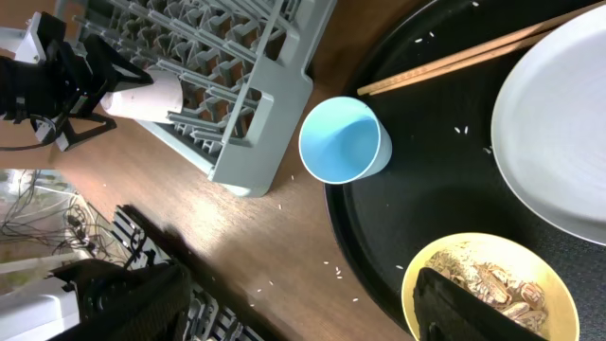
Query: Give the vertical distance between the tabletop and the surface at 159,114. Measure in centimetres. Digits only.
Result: 7.6
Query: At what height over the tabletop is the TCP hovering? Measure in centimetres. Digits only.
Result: 25.4
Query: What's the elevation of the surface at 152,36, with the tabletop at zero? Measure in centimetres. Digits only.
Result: 2.6
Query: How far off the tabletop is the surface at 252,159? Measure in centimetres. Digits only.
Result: 5.6
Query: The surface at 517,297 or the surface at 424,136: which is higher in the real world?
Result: surface at 517,297
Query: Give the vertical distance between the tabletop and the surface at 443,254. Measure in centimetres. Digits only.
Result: 3.5
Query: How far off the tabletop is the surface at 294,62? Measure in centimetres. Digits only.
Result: 5.4
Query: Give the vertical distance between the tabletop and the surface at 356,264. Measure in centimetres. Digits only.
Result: 1.7
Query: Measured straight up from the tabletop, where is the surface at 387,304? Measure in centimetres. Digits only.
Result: 1.5
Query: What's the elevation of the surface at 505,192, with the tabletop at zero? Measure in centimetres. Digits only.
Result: 0.0
